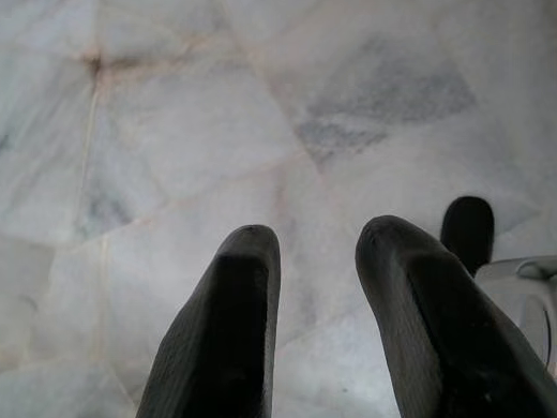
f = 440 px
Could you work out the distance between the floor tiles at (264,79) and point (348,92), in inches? 5.3
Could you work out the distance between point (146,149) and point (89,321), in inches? 12.3
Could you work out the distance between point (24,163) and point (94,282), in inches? 9.8
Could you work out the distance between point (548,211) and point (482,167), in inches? 4.4
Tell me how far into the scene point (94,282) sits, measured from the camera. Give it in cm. 74.7
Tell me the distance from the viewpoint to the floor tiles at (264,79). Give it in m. 0.682
